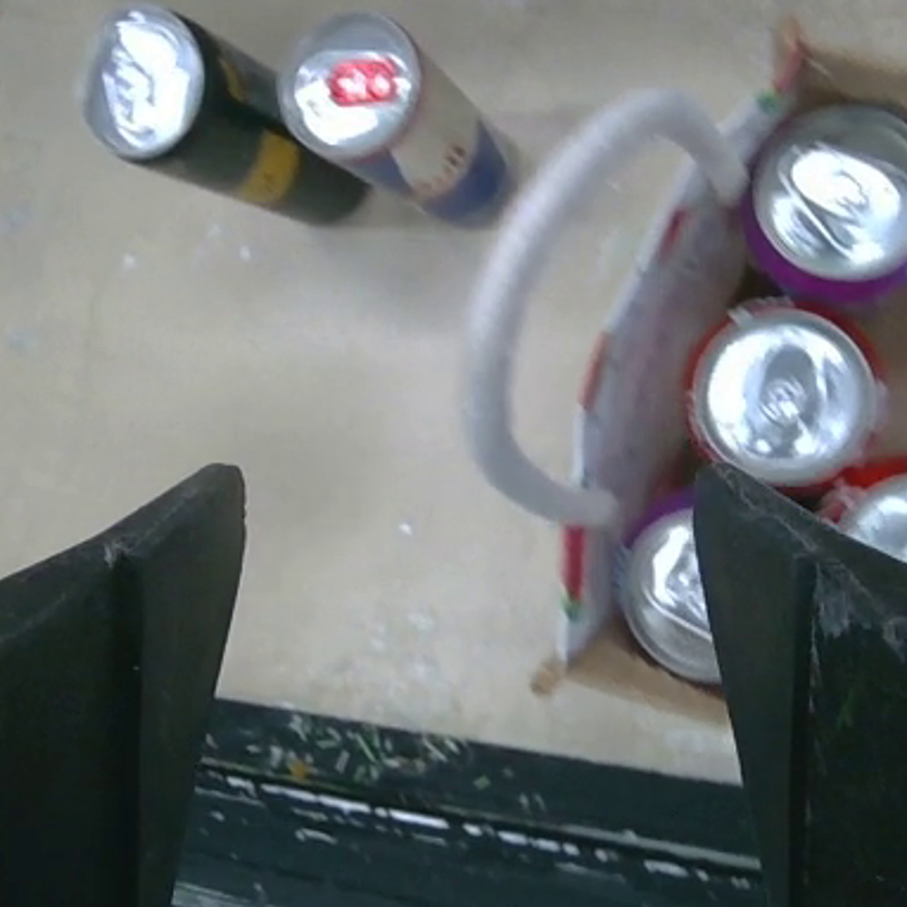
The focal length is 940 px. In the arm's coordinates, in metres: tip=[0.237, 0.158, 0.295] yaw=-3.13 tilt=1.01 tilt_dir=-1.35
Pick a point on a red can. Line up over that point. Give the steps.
Red can: at (784, 383)
Going straight down, the gripper lands at: (632, 472)
Offset right in the picture ≈ 0.048 m
Offset up in the picture ≈ 0.027 m
Picture right, in the arm's axes = (cos(yaw), sin(yaw)) = (cos(-3.13), sin(-3.13)) = (-1.000, -0.012)
Picture up, in the arm's axes = (-sin(yaw), cos(yaw)) = (0.012, -1.000)
Move = offset right × picture right + offset up × picture up = 0.048 × (-1.000, -0.012) + 0.027 × (0.012, -1.000) = (-0.048, -0.028) m
Goal = tip + move = (0.237, 0.158) + (-0.048, -0.028) = (0.189, 0.130) m
Length of the move = √((-0.048)² + (-0.028)²) = 0.056 m
Already lined up (within 0.02 m)? 0.056 ≥ 0.02, so no
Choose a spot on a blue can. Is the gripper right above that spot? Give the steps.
Blue can: at (369, 100)
Going straight down, the gripper lands at: (632, 472)
Offset right in the picture ≈ -0.083 m
Offset up in the picture ≈ 0.127 m
Picture right, in the arm's axes = (cos(yaw), sin(yaw)) = (cos(-3.13), sin(-3.13)) = (-1.000, -0.012)
Picture up, in the arm's axes = (-sin(yaw), cos(yaw)) = (0.012, -1.000)
Move = offset right × picture right + offset up × picture up = -0.083 × (-1.000, -0.012) + 0.127 × (0.012, -1.000) = (0.085, -0.126) m
Goal = tip + move = (0.237, 0.158) + (0.085, -0.126) = (0.322, 0.032) m
Length of the move = √(0.085² + (-0.126)²) = 0.152 m
Lined up (within 0.02 m)? 0.152 ≥ 0.02, so no
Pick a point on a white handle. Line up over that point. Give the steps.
White handle: at (599, 148)
Going straight down, the gripper lands at: (632, 472)
Offset right in the picture ≈ 0.017 m (as if seen from straight overhead; perspective puts the point's pixel left of the landing spot)
Offset up in the picture ≈ 0.063 m
Picture right, in the arm's axes = (cos(yaw), sin(yaw)) = (cos(-3.13), sin(-3.13)) = (-1.000, -0.012)
Picture up, in the arm's axes = (-sin(yaw), cos(yaw)) = (0.012, -1.000)
Move = offset right × picture right + offset up × picture up = 0.017 × (-1.000, -0.012) + 0.063 × (0.012, -1.000) = (-0.016, -0.063) m
Goal = tip + move = (0.237, 0.158) + (-0.016, -0.063) = (0.221, 0.095) m
Length of the move = √((-0.016)² + (-0.063)²) = 0.065 m
Already lined up (within 0.02 m)? 0.065 ≥ 0.02, so no
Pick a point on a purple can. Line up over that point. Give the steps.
Purple can: at (848, 200)
Going straight down, the gripper lands at: (632, 472)
Offset right in the picture ≈ 0.070 m
Offset up in the picture ≈ 0.083 m
Picture right, in the arm's axes = (cos(yaw), sin(yaw)) = (cos(-3.13), sin(-3.13)) = (-1.000, -0.012)
Picture up, in the arm's axes = (-sin(yaw), cos(yaw)) = (0.012, -1.000)
Move = offset right × picture right + offset up × picture up = 0.070 × (-1.000, -0.012) + 0.083 × (0.012, -1.000) = (-0.069, -0.084) m
Goal = tip + move = (0.237, 0.158) + (-0.069, -0.084) = (0.168, 0.074) m
Length of the move = √((-0.069)² + (-0.084)²) = 0.109 m
Already lined up (within 0.02 m)? 0.109 ≥ 0.02, so no
